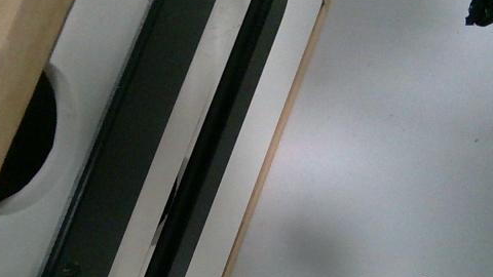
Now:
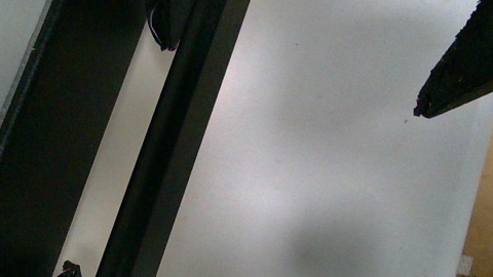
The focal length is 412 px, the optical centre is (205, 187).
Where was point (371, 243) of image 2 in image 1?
[441, 252]
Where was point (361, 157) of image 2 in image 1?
[431, 172]
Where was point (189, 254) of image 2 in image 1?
[265, 257]
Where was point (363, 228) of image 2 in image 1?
[433, 238]
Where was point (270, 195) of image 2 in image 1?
[343, 205]
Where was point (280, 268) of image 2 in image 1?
[353, 272]
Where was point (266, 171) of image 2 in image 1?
[339, 183]
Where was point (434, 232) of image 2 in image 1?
out of view
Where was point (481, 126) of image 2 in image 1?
out of view
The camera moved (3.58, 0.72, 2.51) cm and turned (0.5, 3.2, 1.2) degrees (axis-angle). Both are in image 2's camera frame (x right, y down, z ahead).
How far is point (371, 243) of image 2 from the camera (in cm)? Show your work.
In image 1: (441, 252)
Lens distortion: small
Without the rotation = (441, 252) rotated by (-0.5, -3.2, -1.2) degrees = (413, 249)
Shift in x = 413 - 371 = 42 px
Pixels from centre = 413 - 205 = 208 px
Depth = (focal length * move right - pixels from centre * move ahead) / shift = (412 * 3.58 - 208 * 2.51) / 42 = (1474.96 - 522.08) / 42 = 952.88 / 42 = 22.7 cm
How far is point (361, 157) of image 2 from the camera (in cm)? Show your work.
In image 1: (431, 172)
Lens distortion: small
Without the rotation = (431, 172) rotated by (-0.5, -3.2, -1.2) degrees = (402, 172)
Shift in x = 402 - 361 = 41 px
Pixels from centre = 402 - 205 = 197 px
Depth = (focal length * move right - pixels from centre * move ahead) / shift = (412 * 3.58 - 197 * 2.51) / 41 = (1474.96 - 494.47) / 41 = 980.49 / 41 = 23.9 cm
